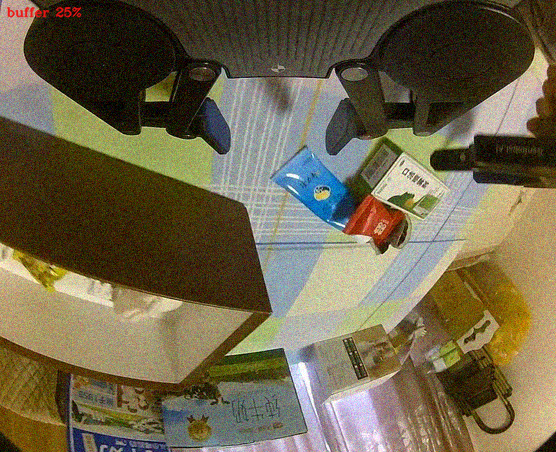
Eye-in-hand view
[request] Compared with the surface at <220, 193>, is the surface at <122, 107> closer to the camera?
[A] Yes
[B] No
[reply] [A] Yes
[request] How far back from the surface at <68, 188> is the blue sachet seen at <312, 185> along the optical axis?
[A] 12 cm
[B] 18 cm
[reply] [A] 12 cm
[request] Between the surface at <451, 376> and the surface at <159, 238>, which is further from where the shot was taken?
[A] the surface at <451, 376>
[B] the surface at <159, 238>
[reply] [A] the surface at <451, 376>
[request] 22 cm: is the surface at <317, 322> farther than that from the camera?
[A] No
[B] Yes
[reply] [B] Yes
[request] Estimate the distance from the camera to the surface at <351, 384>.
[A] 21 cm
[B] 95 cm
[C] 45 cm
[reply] [C] 45 cm
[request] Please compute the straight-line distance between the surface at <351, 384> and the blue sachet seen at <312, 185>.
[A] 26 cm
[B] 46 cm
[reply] [B] 46 cm
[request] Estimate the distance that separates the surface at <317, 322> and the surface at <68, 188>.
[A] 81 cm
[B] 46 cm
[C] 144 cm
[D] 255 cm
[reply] [B] 46 cm
